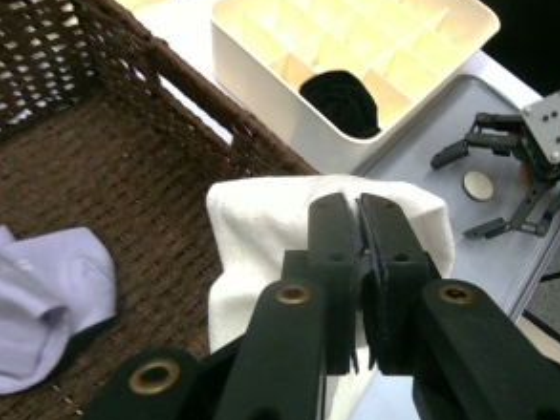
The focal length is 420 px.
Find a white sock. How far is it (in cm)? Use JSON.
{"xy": [264, 224], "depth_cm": 14.3}
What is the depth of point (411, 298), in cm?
8.0
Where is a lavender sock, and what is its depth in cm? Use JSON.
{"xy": [10, 298], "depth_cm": 24.5}
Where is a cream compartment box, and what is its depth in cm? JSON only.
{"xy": [442, 2], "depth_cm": 50.4}
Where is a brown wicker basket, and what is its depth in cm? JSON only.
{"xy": [23, 60], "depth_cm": 31.1}
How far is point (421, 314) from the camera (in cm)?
7.4
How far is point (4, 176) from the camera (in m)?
0.325
